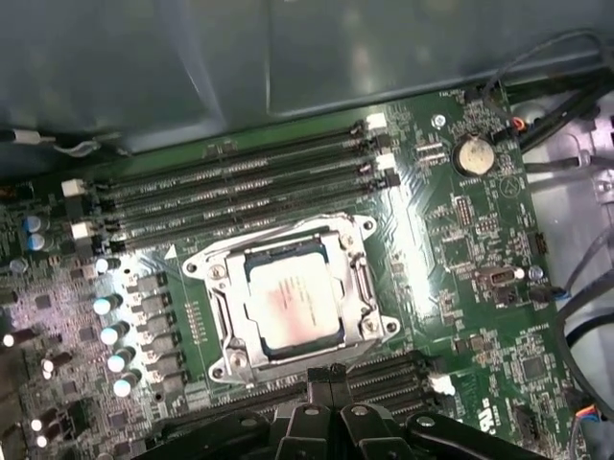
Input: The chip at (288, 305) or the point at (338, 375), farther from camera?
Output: The chip at (288, 305).
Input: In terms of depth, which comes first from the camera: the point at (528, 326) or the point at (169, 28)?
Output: The point at (169, 28).
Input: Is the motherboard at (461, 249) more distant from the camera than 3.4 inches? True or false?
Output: True.
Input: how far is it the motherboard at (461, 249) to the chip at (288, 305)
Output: About 3.9 inches.
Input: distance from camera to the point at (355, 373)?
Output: About 7.8 inches.
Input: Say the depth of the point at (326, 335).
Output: About 7.7 inches.
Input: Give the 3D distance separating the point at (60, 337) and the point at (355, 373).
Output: About 5.9 inches.
